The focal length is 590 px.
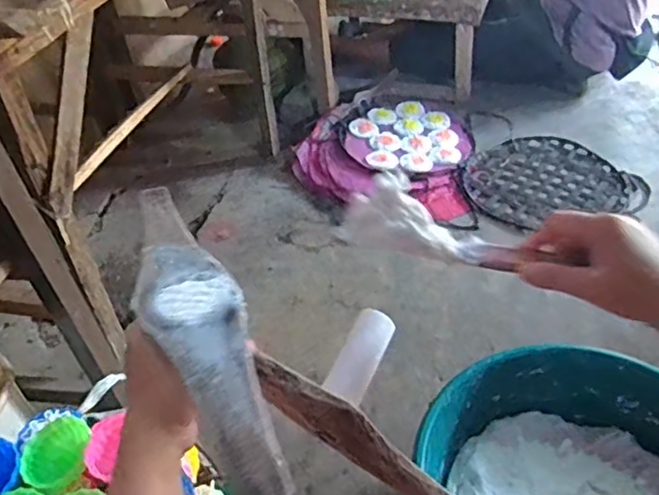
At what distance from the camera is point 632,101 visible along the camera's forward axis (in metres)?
1.713

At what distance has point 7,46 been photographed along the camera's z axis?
2.117 feet

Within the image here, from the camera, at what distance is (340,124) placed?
1.642 m

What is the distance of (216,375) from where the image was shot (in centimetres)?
31.6

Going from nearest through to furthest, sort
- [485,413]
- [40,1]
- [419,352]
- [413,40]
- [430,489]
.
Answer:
[430,489], [40,1], [485,413], [419,352], [413,40]

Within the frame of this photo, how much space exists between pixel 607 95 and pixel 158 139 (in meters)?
1.432

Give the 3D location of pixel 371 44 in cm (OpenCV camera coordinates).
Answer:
(14.9, -72.8, 209.9)

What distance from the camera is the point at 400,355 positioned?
3.607 ft

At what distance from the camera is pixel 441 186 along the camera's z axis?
1479 mm

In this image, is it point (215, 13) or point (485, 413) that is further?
point (215, 13)

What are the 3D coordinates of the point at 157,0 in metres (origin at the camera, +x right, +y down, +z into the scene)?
(-0.547, -0.786, 1.860)

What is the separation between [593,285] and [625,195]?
1.136 meters

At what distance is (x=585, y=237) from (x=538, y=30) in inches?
58.77

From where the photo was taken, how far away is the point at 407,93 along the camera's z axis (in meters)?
1.807

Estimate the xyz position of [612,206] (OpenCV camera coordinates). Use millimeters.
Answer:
(667, -97, 1393)

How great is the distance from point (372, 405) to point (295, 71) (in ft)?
4.068

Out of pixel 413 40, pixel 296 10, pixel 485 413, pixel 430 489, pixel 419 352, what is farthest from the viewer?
pixel 413 40

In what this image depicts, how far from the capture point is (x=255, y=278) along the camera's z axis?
1323mm

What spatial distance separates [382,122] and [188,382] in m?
1.438

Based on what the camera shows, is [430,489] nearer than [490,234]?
Yes

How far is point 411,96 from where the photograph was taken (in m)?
1.807

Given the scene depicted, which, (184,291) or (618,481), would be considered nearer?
(184,291)

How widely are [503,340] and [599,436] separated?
0.286m
